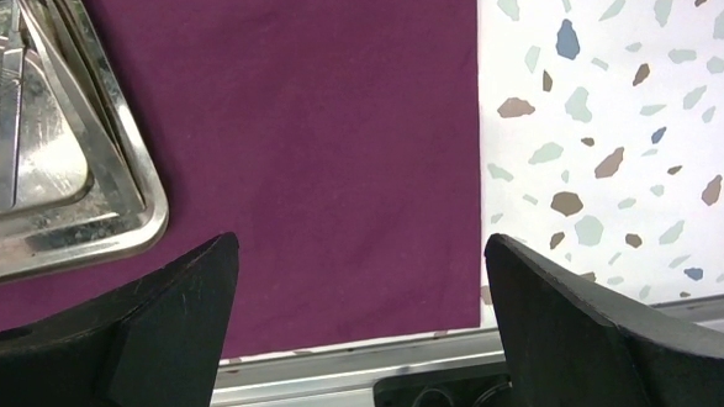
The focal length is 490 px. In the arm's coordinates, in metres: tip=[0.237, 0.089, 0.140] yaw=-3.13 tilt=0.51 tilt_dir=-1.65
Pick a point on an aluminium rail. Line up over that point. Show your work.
Aluminium rail: at (333, 403)
Spot straight below the gripper: (352, 135)
Offset right in the picture ≈ -0.016 m
Offset up in the picture ≈ -0.207 m
Picture right, in the arm's axes = (cos(yaw), sin(yaw)) = (cos(-3.13), sin(-3.13)) = (-1.000, -0.012)
Picture up, in the arm's axes = (-sin(yaw), cos(yaw)) = (0.012, -1.000)
Move = offset right × picture right + offset up × picture up = -0.016 × (-1.000, -0.012) + (-0.207) × (0.012, -1.000) = (0.014, 0.207) m
Goal = tip + move = (0.237, 0.089) + (0.014, 0.207) = (0.251, 0.296) m
Length of the move = √(0.014² + 0.207²) = 0.207 m
Lined up before moving (within 0.02 m)? 0.207 ≥ 0.02, so no
